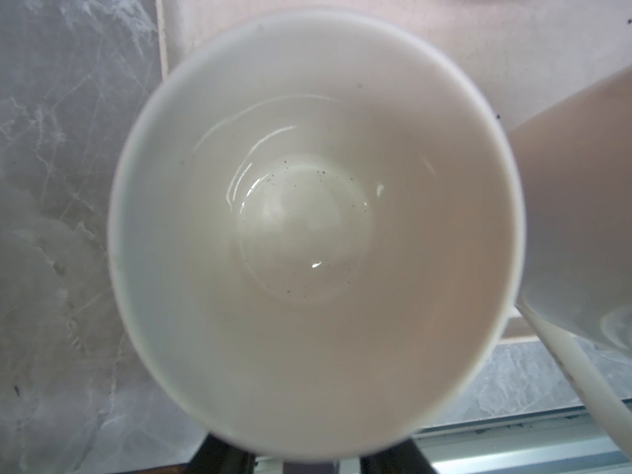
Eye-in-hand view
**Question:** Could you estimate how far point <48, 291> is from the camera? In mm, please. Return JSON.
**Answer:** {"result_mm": 135}

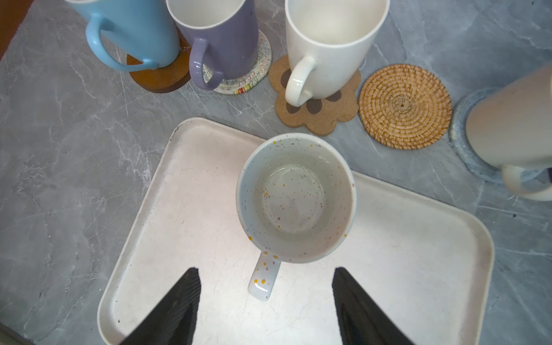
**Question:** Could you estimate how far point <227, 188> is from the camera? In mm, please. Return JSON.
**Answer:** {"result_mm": 247}

